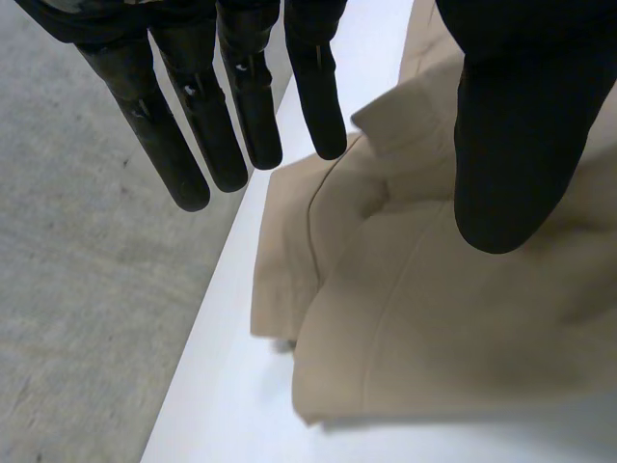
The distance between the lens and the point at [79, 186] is forty-seven centimetres.
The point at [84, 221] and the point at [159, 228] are nine centimetres apart.
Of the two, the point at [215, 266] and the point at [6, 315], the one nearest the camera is the point at [6, 315].
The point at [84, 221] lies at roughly forty-seven centimetres from the camera.
